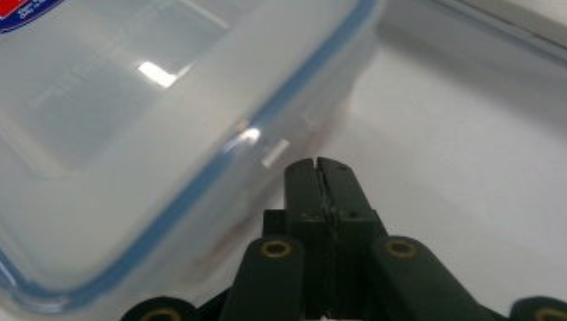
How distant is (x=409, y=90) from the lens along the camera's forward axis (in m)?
0.168

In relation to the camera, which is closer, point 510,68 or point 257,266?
point 257,266

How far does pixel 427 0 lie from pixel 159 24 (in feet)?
0.470

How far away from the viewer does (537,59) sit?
168mm

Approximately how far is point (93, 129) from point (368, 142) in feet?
0.435

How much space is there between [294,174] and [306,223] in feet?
0.100

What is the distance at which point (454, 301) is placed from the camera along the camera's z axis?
0.192ft

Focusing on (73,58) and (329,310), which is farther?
(73,58)

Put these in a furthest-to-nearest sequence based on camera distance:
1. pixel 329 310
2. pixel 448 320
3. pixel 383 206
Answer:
pixel 383 206 → pixel 329 310 → pixel 448 320

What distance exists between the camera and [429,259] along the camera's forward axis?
7.0cm

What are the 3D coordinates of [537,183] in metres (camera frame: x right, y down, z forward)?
(0.102, 0.009, 0.146)

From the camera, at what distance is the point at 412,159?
0.508 feet

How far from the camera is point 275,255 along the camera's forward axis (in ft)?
0.238

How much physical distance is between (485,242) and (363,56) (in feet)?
0.320

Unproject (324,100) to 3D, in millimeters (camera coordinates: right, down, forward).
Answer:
(19, -28, 171)

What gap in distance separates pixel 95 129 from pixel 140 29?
0.064 m

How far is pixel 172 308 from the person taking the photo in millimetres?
60

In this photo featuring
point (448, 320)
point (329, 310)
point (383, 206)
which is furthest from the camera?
point (383, 206)

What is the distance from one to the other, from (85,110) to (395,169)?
0.506ft

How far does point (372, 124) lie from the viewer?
0.535ft

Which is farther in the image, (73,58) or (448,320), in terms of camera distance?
(73,58)

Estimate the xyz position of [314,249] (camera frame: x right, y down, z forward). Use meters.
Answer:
(0.007, 0.020, 0.081)

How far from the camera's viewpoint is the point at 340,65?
174 millimetres
